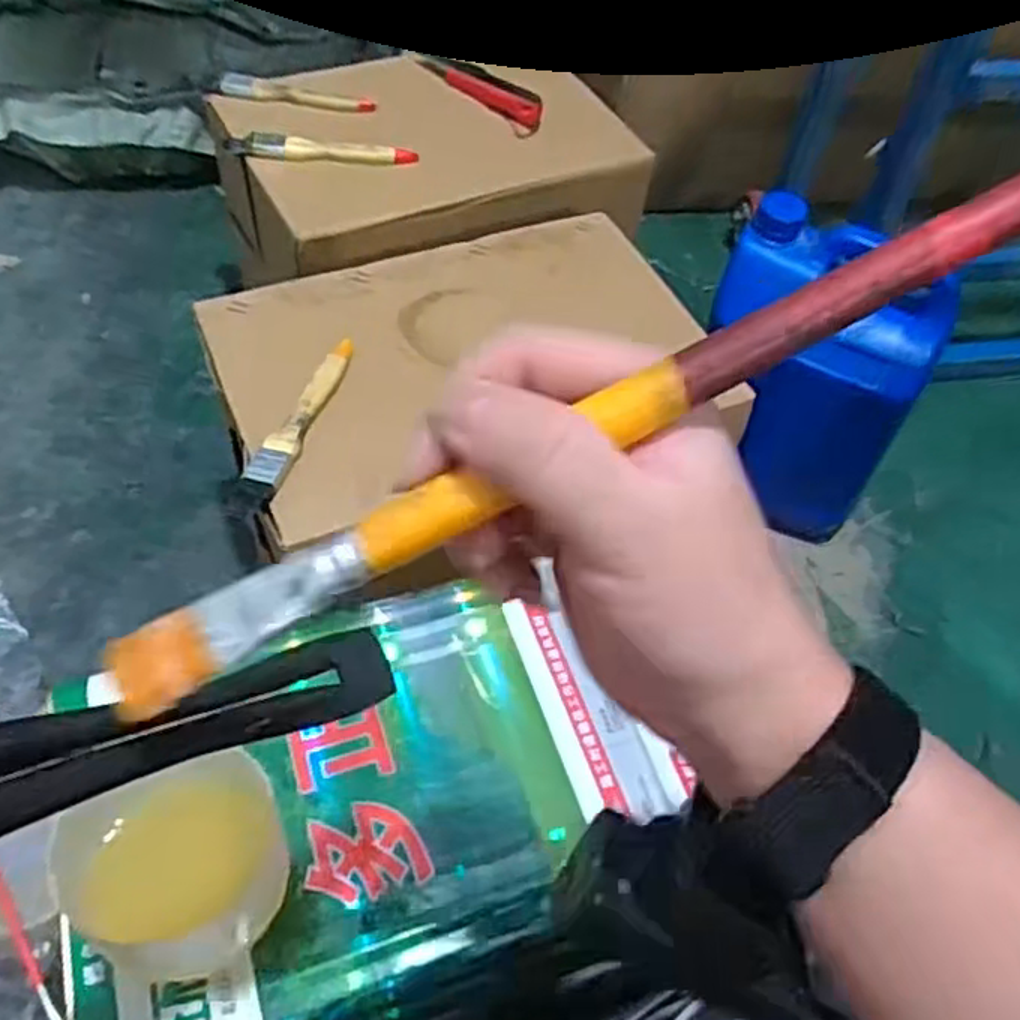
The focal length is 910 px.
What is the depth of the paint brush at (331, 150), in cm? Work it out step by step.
Opposite edges: (225, 141), (416, 162)
Real size parallel to the image plane ~ 17.2 cm
Size in pixels = sqrt((416 - 225)**2 + (162 - 141)**2) = 192 px
Depth = focal length * real size / size in pixels = 910 * 17.2 / 192 = 81.5 cm
